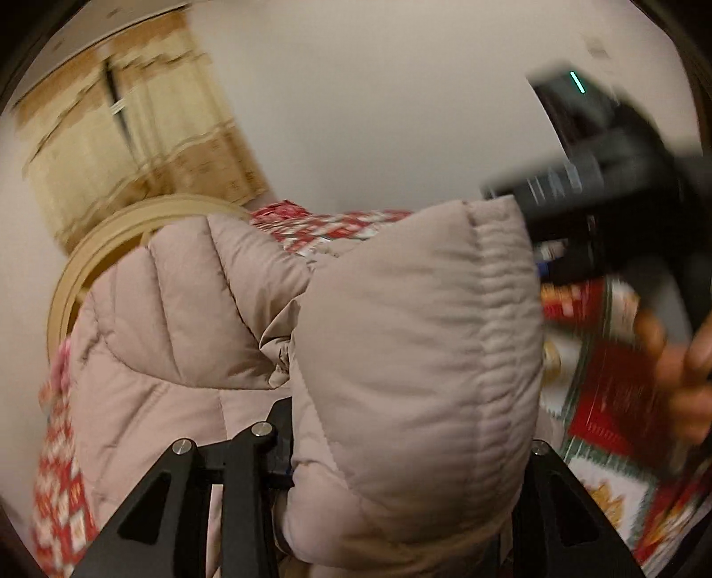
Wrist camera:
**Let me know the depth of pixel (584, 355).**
Approximately 146 millimetres.

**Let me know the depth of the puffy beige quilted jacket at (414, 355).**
Approximately 57 millimetres.

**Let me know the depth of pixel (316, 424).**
Approximately 67 millimetres.

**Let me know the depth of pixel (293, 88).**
Approximately 1444 millimetres.

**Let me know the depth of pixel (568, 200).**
Approximately 61 millimetres.

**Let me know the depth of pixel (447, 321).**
Approximately 56 millimetres.

